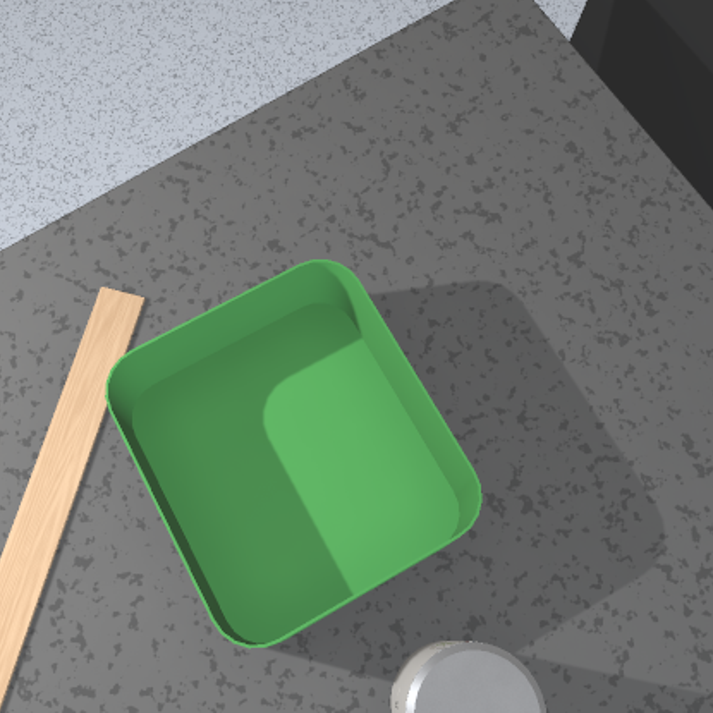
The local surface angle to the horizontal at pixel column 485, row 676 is 0°.
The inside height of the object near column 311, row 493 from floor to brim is 8 centimeters.
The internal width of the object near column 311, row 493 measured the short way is 17 centimeters.
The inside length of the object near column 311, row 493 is 19 centimeters.
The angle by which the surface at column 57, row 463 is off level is 0°.
